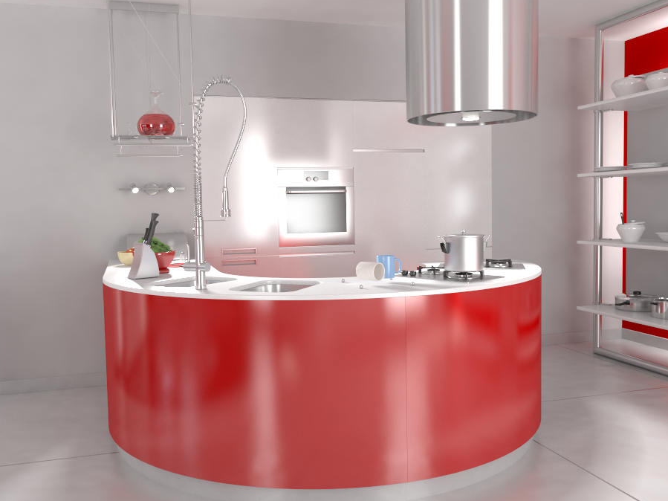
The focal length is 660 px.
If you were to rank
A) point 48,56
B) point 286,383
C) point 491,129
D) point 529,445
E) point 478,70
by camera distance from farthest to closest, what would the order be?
point 491,129
point 48,56
point 529,445
point 478,70
point 286,383

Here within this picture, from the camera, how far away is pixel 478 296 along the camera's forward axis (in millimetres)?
2814

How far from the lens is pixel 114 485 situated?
294cm

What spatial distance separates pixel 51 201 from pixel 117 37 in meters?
1.21

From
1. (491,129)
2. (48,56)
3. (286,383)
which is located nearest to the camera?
(286,383)

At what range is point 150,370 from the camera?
9.46 feet

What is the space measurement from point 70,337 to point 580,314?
4.15m

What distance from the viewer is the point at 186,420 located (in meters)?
2.78

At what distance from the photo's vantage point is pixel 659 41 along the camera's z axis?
5363mm

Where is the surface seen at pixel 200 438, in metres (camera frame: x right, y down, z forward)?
(-0.56, 0.79, 2.75)

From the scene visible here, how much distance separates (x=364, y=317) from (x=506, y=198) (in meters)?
3.23

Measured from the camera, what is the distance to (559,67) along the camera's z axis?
5553 millimetres

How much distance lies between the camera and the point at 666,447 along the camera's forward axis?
10.8 feet

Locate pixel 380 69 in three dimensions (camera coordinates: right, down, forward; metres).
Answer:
(0.36, -1.40, 5.09)

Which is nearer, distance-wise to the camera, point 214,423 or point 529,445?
point 214,423

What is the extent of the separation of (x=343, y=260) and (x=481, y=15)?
248 cm

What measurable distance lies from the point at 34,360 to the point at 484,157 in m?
3.73

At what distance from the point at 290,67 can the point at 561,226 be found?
2656mm

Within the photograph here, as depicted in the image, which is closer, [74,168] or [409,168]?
[74,168]

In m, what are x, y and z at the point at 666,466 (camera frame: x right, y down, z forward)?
(1.53, 1.00, 3.06)

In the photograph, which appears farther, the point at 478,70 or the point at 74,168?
the point at 74,168

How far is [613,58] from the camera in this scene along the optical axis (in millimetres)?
5707

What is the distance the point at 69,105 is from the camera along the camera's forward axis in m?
4.45
